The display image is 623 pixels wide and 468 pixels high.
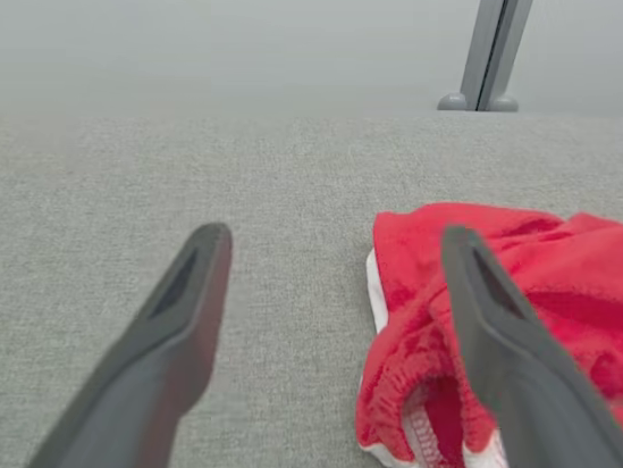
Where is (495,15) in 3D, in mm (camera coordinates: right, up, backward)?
(227, 271, -660)

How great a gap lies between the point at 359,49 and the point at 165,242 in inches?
18.63

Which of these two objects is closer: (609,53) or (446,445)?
(446,445)

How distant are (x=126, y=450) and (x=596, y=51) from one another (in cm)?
78.4

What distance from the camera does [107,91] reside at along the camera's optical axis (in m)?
0.710

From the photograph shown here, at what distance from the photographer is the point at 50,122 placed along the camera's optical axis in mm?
403

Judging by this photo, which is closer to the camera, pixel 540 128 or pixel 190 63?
pixel 540 128

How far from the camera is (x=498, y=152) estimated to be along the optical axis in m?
0.371

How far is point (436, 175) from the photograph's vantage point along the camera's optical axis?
0.343 meters

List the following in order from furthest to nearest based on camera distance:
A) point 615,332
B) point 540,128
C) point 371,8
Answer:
point 371,8 > point 540,128 > point 615,332

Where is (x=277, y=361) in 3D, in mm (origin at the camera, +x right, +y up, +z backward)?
(-14, -52, -234)

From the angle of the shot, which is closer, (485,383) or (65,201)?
(485,383)

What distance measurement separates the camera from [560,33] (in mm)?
676

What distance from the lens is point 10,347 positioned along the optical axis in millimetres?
242

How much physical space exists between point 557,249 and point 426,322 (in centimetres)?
5.2

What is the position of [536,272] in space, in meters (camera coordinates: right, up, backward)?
(0.073, -0.012, -0.176)

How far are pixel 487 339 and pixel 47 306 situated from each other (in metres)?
0.228

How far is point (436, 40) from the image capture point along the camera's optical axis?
675 millimetres

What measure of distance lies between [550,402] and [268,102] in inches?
27.19

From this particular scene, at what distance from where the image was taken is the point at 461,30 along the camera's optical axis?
0.666m

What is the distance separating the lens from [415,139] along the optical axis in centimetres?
38.6

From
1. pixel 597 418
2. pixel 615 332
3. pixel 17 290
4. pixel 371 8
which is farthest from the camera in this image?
pixel 371 8
